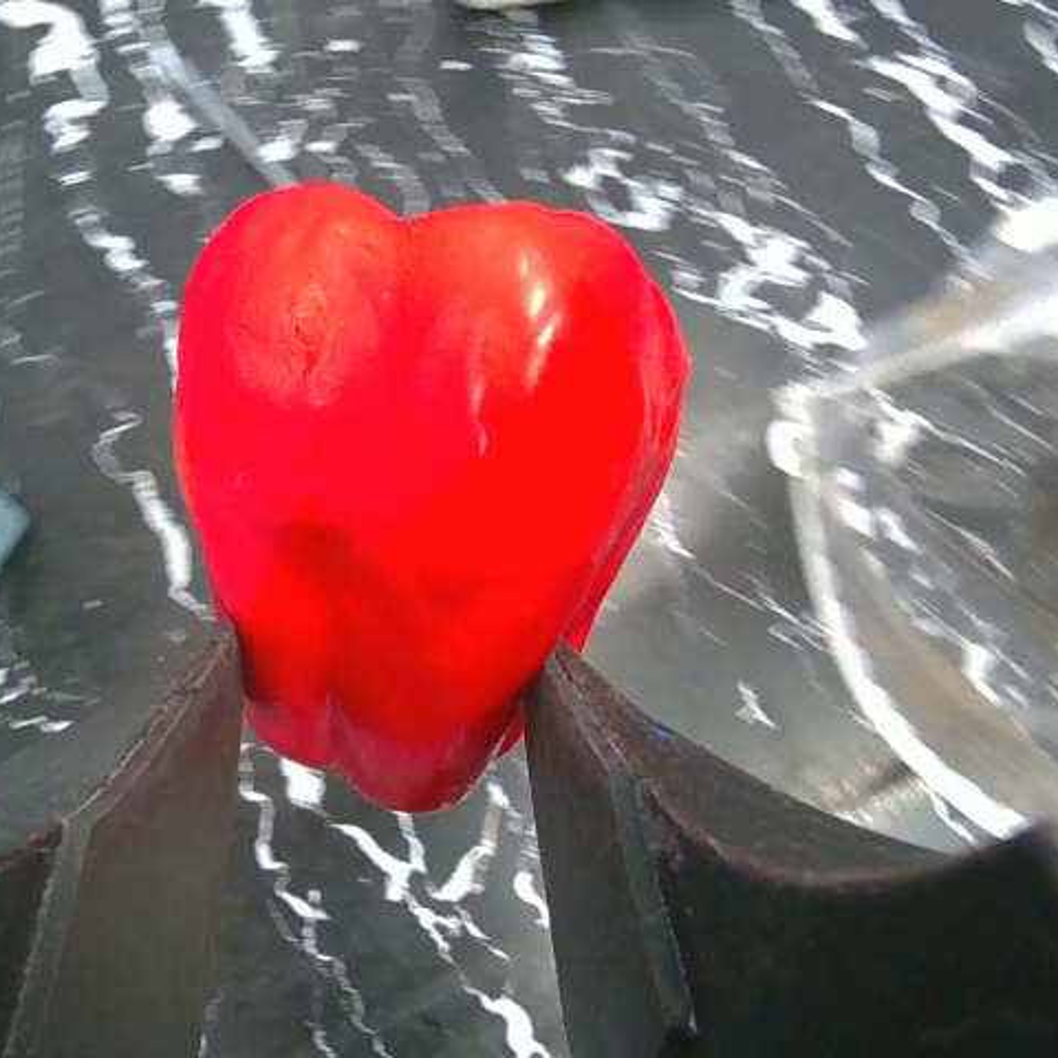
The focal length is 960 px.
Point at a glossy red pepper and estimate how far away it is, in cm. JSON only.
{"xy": [428, 439], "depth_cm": 11.0}
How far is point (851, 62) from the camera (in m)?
0.388
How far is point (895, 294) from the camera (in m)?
0.365
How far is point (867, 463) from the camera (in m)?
0.351
